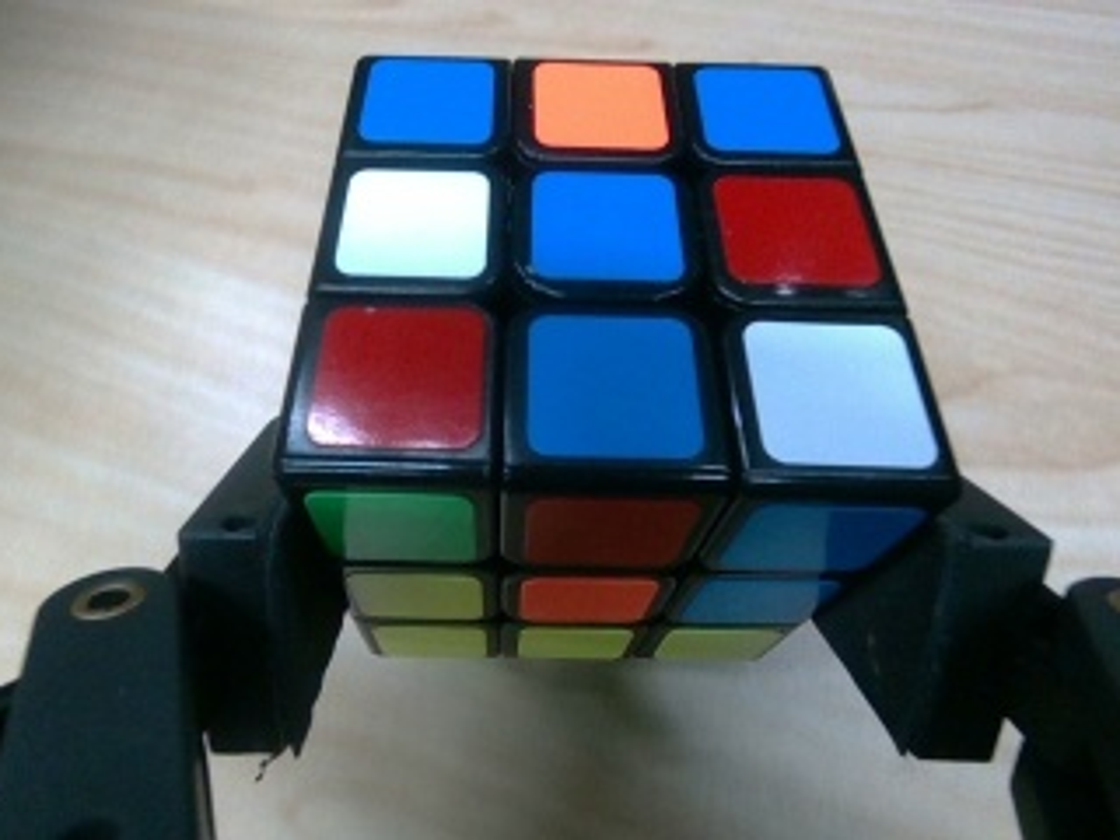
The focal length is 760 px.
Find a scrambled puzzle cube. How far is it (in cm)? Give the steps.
Location: (614, 446)
Edge pixels: (295, 357), (918, 357)
Span in the image = 918 - 295 = 623 px
Real span ~ 5.3 cm
Depth = focal length * real span / span in the image = 760 * 5.3 / 623 = 6.5 cm
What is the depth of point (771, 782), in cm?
12.6
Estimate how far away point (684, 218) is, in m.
0.070
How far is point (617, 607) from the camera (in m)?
0.080
